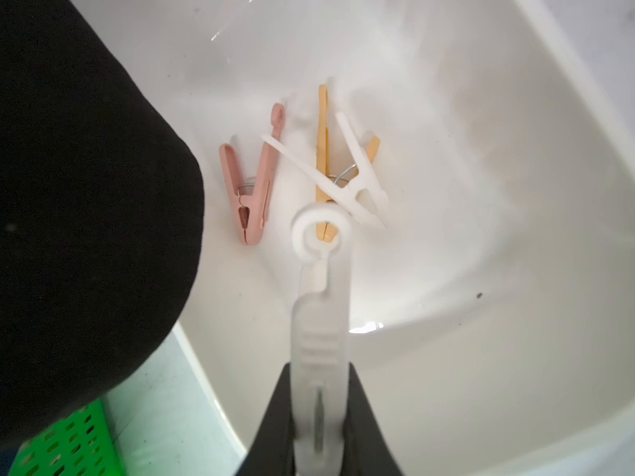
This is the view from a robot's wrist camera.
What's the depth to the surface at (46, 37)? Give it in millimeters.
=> It's 68 millimeters away.
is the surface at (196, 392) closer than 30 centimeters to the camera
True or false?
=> True
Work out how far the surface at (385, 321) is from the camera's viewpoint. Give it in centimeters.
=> The depth is 15.4 centimeters.
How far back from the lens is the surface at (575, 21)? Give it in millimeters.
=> Somewhere near 124 millimeters.
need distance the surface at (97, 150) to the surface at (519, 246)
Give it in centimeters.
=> Roughly 16.9 centimeters.
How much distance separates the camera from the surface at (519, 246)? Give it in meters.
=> Looks like 0.129 meters.
